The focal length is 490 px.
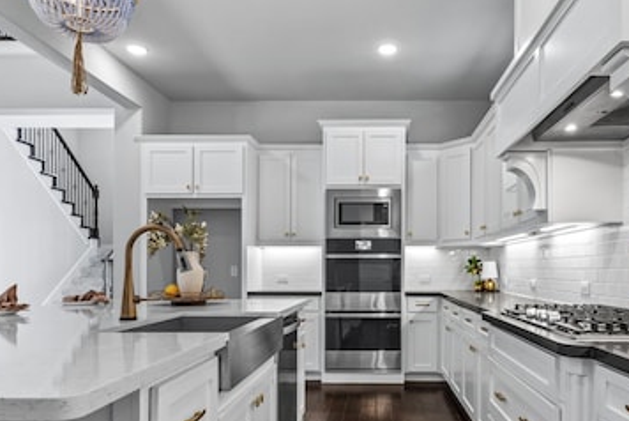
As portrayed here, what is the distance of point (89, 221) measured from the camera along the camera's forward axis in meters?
9.00

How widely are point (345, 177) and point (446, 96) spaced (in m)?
1.61

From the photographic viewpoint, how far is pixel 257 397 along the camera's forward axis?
7.61 ft

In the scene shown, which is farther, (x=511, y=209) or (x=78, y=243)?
(x=78, y=243)

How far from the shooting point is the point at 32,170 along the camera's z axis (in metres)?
7.70

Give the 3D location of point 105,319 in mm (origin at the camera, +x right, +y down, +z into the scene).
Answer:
(-922, 499, 2295)

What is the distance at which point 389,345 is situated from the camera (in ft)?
16.1

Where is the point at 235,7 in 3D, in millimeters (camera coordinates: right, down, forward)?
(-564, -1516, 4111)

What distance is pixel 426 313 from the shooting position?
5.03 m

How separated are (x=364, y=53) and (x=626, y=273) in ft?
10.4

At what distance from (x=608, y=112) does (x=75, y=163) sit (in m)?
8.66

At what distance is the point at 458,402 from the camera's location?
13.3 feet

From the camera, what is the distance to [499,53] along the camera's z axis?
4.57 meters

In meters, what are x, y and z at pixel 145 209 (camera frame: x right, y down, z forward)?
(-1.75, 0.03, 5.54)

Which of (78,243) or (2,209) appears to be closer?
(2,209)

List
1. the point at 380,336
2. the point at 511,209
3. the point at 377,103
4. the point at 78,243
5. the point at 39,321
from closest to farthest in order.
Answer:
the point at 39,321 < the point at 511,209 < the point at 380,336 < the point at 377,103 < the point at 78,243

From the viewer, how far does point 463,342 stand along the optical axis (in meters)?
3.75

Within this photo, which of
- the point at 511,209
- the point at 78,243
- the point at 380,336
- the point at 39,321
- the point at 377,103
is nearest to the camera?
the point at 39,321

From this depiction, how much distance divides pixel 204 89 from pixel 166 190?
49.1 inches

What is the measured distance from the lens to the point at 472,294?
468 cm

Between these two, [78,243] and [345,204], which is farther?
[78,243]

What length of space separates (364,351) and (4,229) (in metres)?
4.87

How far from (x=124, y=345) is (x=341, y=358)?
12.3ft
